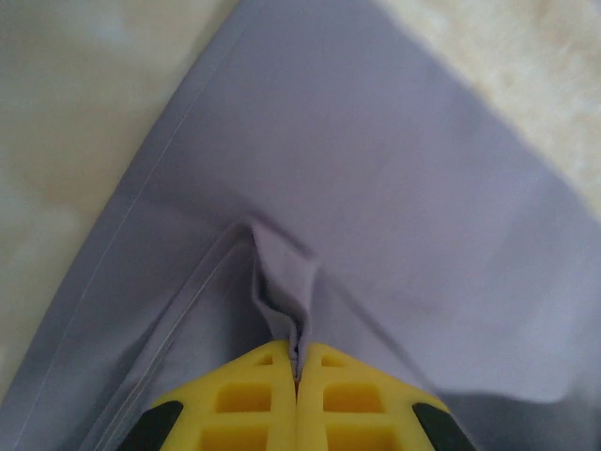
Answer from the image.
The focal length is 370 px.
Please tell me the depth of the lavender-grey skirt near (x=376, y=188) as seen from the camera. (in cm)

15.5cm

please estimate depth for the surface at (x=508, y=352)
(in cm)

18.3cm

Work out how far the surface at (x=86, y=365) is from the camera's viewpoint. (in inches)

4.0in

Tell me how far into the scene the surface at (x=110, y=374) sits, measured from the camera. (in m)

0.105m

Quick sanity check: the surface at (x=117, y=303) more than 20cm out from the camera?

no

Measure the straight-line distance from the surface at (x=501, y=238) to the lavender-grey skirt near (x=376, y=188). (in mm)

82mm

